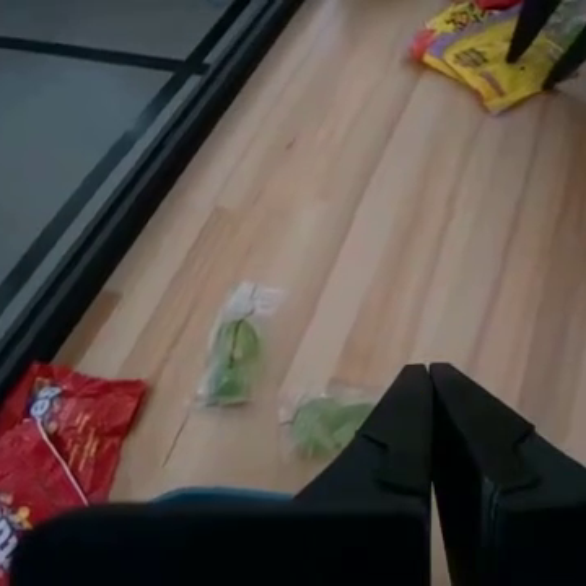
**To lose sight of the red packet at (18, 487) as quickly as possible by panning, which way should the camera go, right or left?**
right

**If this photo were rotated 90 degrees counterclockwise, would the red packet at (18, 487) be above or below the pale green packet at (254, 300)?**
below

